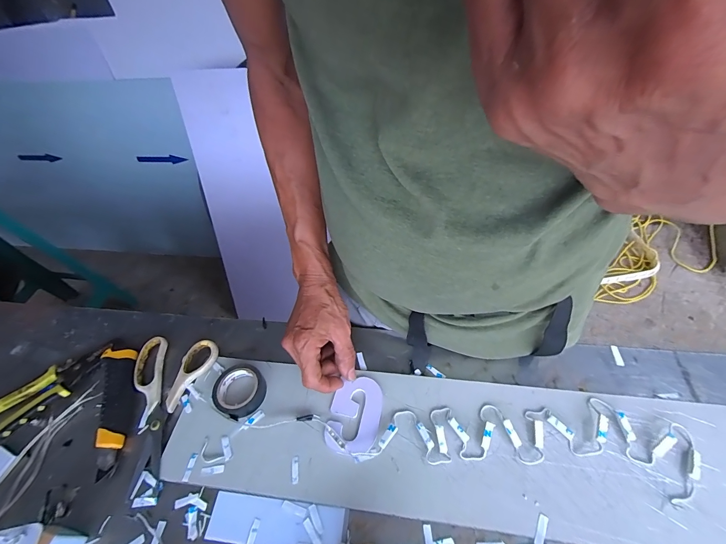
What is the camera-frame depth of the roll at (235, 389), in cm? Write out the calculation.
Edges: (237, 365), (237, 420)
Physical size parallel to the image plane ~ 6.6 cm
Apparent size = 420 - 365 = 55 px
Focal length ~ 320 px
Depth = focal length * physical size / apparent size = 320 * 6.6 / 55 = 38.4 cm
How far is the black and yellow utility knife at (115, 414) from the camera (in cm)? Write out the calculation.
Edges: (111, 348), (100, 479)
Physical size parallel to the image plane ~ 16.0 cm
Apparent size = sqrt((111 - 100)**2 + (479 - 348)**2) = 131 px
Depth = focal length * physical size / apparent size = 320 * 16.0 / 131 = 39.1 cm
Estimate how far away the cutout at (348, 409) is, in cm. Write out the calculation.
Edges: (364, 376), (345, 452)
Physical size parallel to the image plane ~ 8.9 cm
Apparent size = sqrt((364 - 345)**2 + (452 - 376)**2) = 78 px
Depth = focal length * physical size / apparent size = 320 * 8.9 / 78 = 36.5 cm
